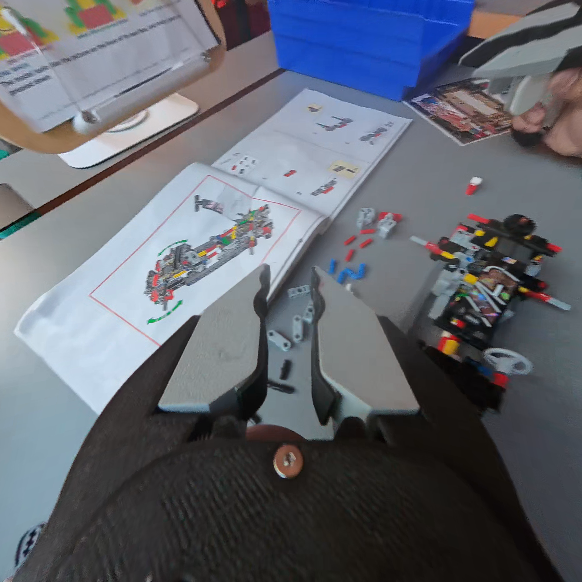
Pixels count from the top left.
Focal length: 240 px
closer to camera: the open instruction booklet at <157, 252> or the surface at <192, 443>?
A: the surface at <192, 443>
B: the open instruction booklet at <157, 252>
A: the surface at <192, 443>
What's the straight distance from the open instruction booklet at <157, 252> over to the surface at <118, 8>?
A: 0.188m
B: 0.296m
B: 0.296m
does the surface at <101, 366> sit closer to the lens than the surface at <111, 181> does
A: No
B: Yes
B: Yes
How far does the surface at <118, 8> lie from the point of view of this shot?
A: 0.887m
B: 0.416m
C: 0.285m
D: 0.607m
C: 0.285m
Estimate the real-world distance between the surface at <192, 443> and the surface at <445, 296>.
A: 0.053m
B: 0.231m
C: 0.111m
B: 0.231m
Is the surface at <355, 339> located more distant from the camera compared to the surface at <533, 38>?
A: No
B: Yes
A: No
Depth of the surface at <445, 296> from the viewer?
A: 0.219m
B: 0.463m
A: 0.219m
